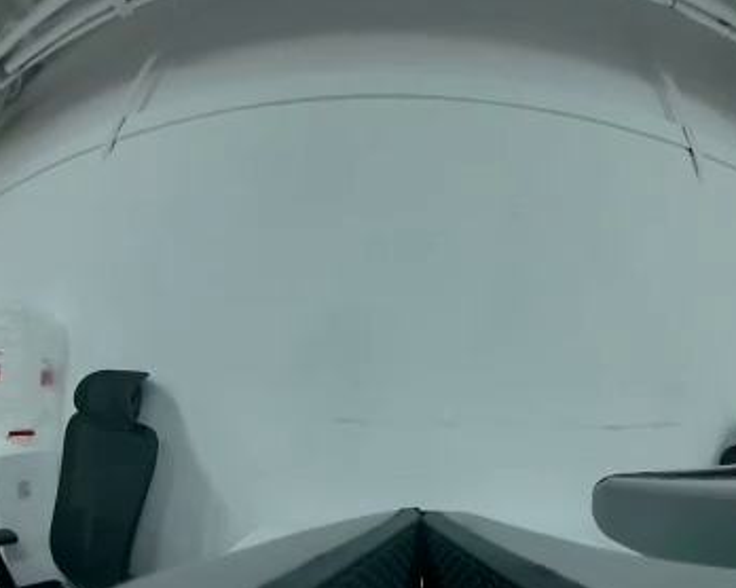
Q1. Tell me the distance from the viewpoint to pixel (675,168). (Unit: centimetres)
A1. I'd estimate 91.2 cm.

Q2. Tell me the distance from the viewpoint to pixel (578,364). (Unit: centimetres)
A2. I'd estimate 74.6 cm.

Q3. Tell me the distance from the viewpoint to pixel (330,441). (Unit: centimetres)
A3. I'd estimate 78.6 cm.

